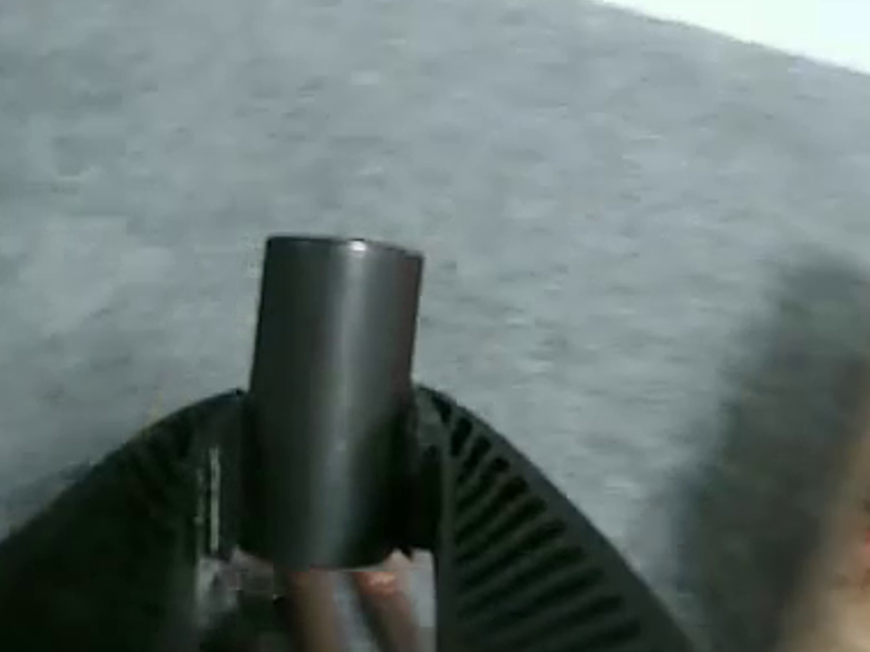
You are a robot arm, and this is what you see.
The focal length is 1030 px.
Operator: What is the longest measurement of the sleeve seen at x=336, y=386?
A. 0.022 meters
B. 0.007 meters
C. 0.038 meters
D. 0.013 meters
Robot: C.
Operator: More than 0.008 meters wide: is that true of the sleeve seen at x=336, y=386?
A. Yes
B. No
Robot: A.
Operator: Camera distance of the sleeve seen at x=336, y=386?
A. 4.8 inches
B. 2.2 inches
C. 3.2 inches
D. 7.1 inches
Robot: A.
